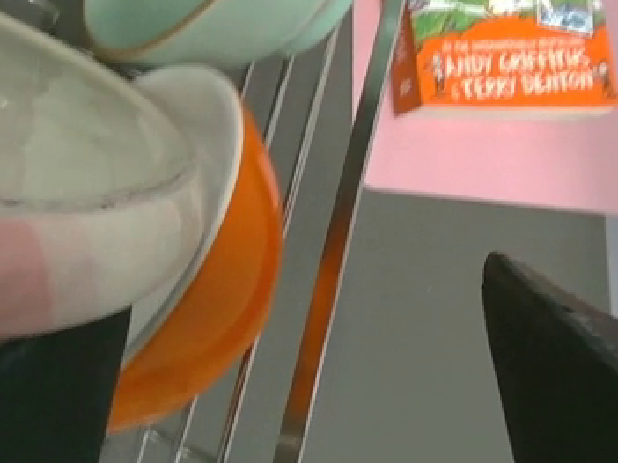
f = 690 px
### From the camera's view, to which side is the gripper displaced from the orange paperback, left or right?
left

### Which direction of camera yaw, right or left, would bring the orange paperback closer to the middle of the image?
right

